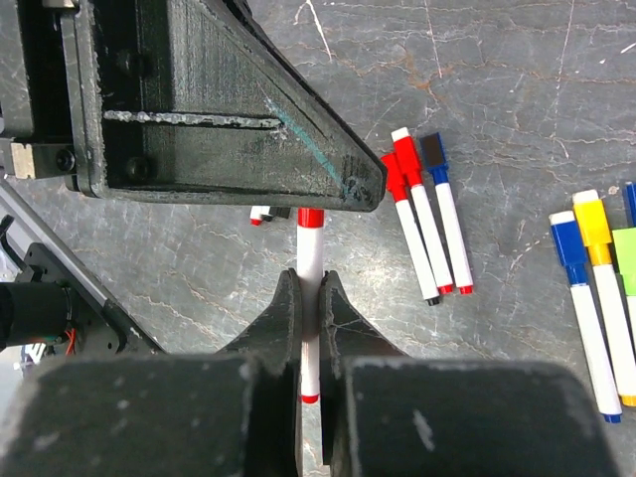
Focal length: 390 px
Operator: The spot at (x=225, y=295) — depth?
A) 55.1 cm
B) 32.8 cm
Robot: B
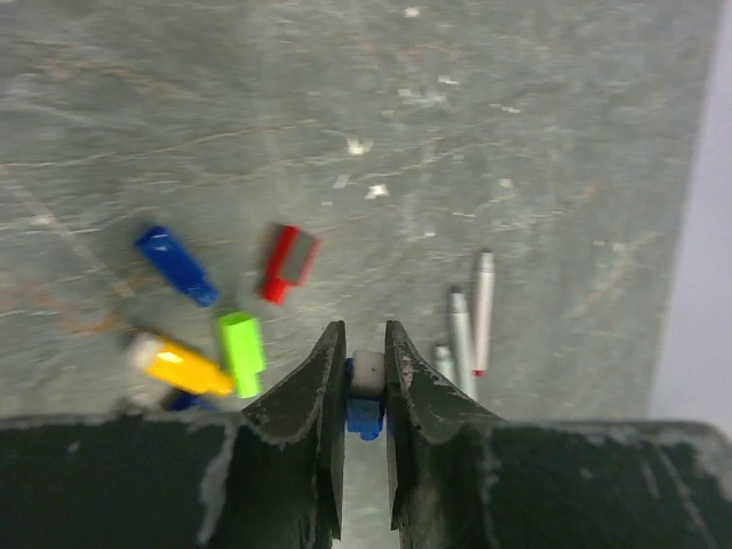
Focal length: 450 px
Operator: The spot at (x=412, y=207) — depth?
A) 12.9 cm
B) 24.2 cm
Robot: B
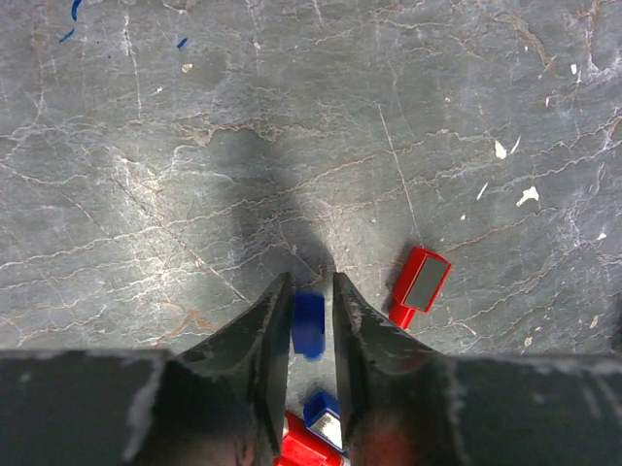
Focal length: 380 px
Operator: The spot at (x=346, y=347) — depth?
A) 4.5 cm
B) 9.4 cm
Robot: B
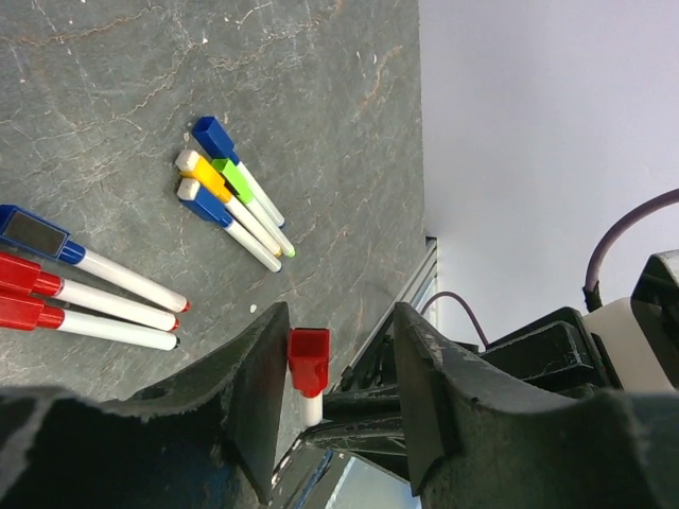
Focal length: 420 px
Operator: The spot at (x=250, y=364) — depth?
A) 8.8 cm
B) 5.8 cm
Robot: A
